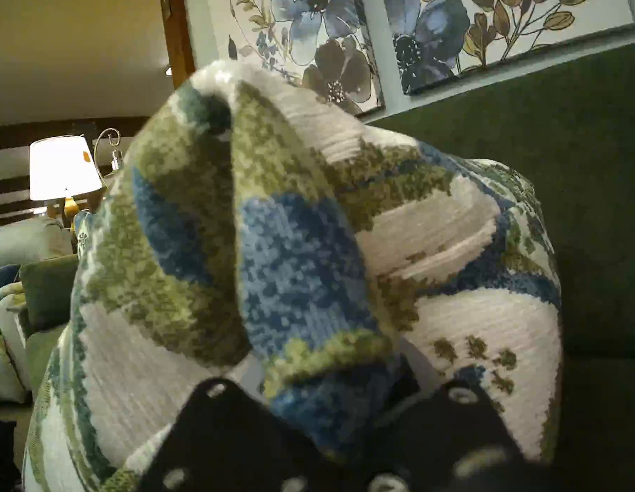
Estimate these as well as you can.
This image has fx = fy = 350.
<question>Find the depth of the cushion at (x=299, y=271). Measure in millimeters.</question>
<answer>79</answer>
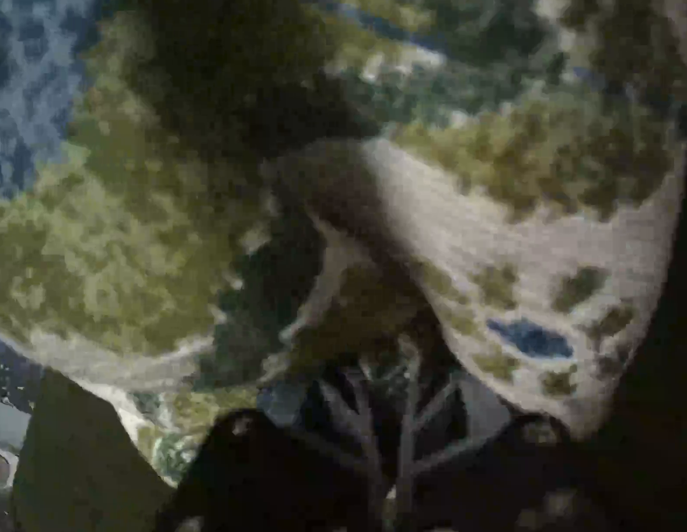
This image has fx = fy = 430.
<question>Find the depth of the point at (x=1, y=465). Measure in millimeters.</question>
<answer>832</answer>
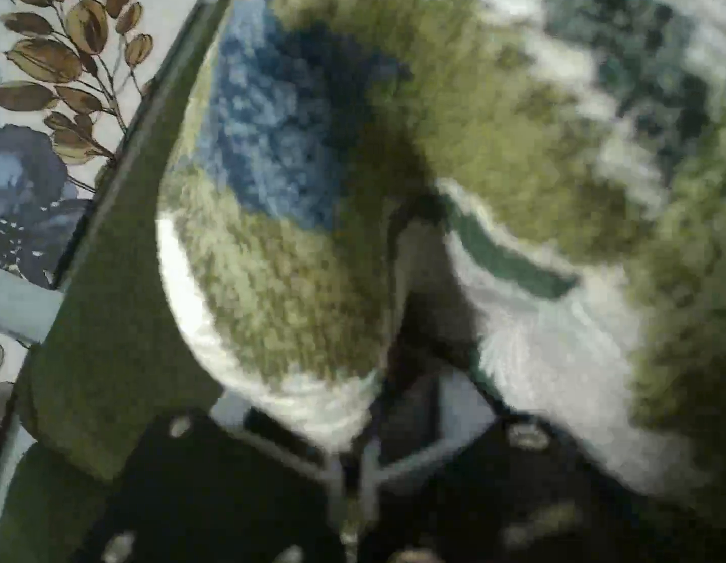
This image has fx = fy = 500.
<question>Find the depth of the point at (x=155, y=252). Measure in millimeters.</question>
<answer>487</answer>
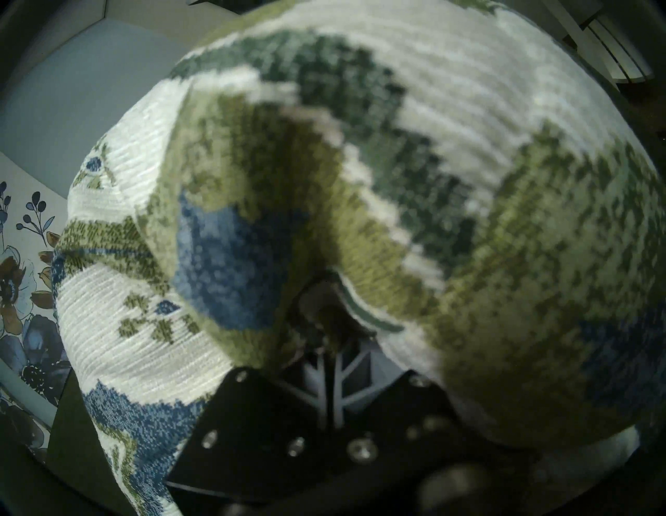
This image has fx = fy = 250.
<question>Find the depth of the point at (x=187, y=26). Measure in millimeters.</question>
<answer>1151</answer>
